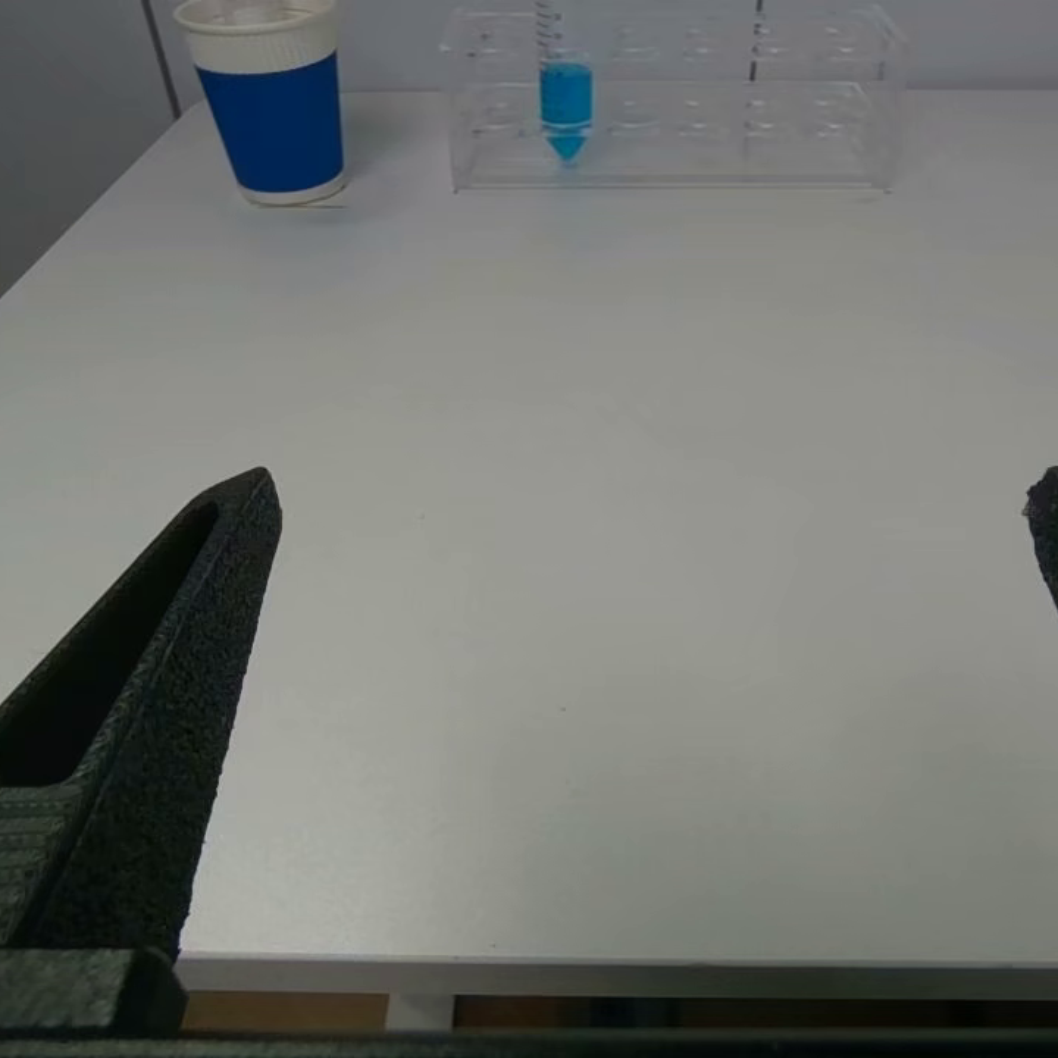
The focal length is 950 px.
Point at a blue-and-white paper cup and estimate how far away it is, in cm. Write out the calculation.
Pixel: (272, 130)
Endpoints: (211, 104), (338, 97)
Span in the image = √((338 − 211)² + (104 − 97)²) = 127 px
Physical span ≈ 6.5 cm
Depth = focal length × physical span / span in the image = 950 × 6.5 / 127 = 48.6 cm
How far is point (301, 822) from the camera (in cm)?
23.6
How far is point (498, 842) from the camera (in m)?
0.231
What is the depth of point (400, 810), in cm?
23.9
